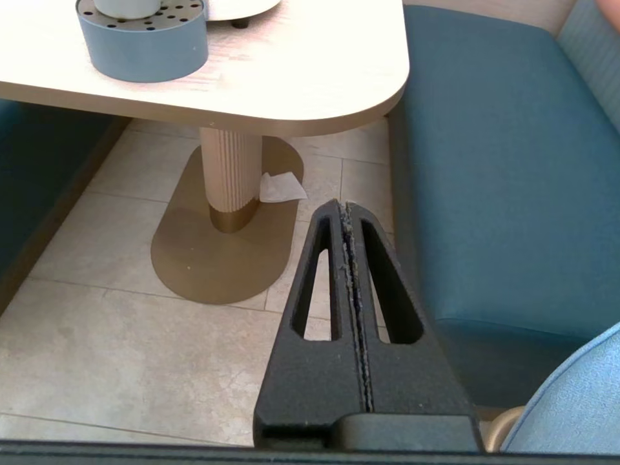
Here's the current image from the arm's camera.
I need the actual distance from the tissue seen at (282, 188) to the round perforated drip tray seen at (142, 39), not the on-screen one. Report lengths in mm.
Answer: 982 mm.
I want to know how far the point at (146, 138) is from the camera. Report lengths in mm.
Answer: 1463 mm.
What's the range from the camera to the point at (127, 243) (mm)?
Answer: 1153 mm.
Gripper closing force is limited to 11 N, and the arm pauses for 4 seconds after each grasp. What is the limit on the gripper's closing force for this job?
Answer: The gripper's closing force is limited to 11 N.
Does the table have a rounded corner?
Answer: Yes, it does.
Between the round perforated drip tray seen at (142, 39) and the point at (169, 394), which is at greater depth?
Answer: The point at (169, 394).
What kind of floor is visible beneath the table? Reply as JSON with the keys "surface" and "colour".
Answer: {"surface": "tile", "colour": "beige"}
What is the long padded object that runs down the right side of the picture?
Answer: It is a blue-teal upholstered bench seat.
